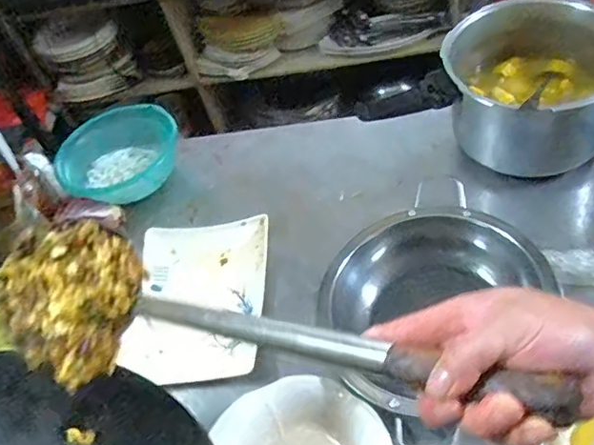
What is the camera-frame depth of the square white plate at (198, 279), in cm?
78.4
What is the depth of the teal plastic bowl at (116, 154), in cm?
95.6
